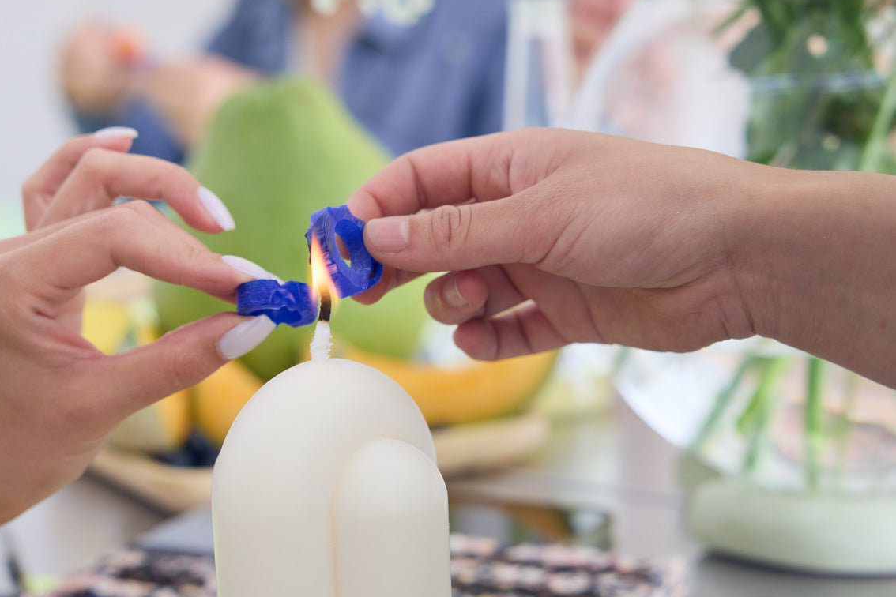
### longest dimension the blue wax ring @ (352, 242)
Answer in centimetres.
3.4

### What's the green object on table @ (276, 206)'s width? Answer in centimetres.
14.9

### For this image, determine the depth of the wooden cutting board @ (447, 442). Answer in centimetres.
82.5

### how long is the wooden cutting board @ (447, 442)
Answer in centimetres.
25.2

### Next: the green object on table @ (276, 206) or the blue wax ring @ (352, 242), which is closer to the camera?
blue wax ring

